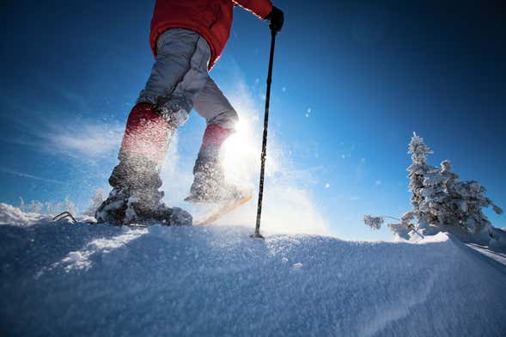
[request] Determine the physical width of the gray snow pant at (x=185, y=81).
A: 2.2 ft B: 1.3 ft
[reply] B
[request] How far is the black pole shaft at (x=265, y=137) from where the picture was taken?
A: 4.4 ft B: 2.1 ft
[reply] A
